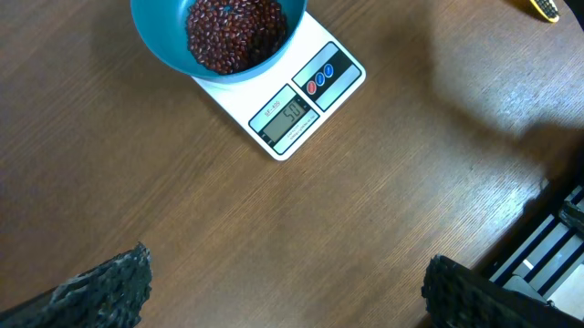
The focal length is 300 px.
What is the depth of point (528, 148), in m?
0.359
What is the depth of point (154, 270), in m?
0.358
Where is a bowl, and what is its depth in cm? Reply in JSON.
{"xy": [159, 15], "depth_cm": 30.5}
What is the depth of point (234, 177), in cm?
36.5
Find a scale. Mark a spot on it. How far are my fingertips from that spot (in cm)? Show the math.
Where the fingertips would meet: at (290, 269), depth ≈ 9.5 cm
Scale: at (280, 104), depth ≈ 34.9 cm
Ahead = object depth - fingertip depth = 34.9 - 9.5 = 25.4 cm
Right of the fingertips ≈ -1.4 cm
Down from the fingertips ≈ -10.5 cm
Distance = √(ahead² + right² + down²) = √(25.4² + (-1.4)² + (-10.5)²) = 27.5 cm
